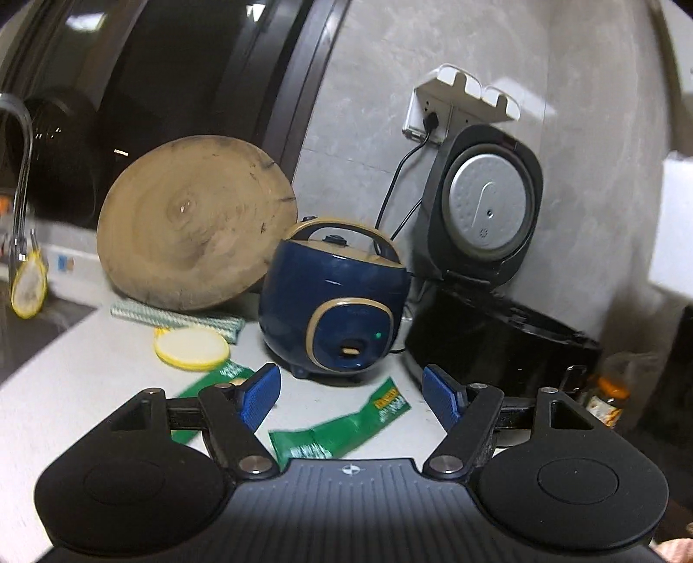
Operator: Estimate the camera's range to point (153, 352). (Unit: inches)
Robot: Somewhere near 15.0 inches.
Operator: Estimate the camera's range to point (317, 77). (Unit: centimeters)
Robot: Point (317, 77) sits about 54.4 centimeters away.
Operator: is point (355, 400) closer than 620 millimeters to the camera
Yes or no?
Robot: yes
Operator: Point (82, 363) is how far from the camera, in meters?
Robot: The depth is 0.289 meters.
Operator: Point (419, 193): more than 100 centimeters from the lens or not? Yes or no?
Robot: no
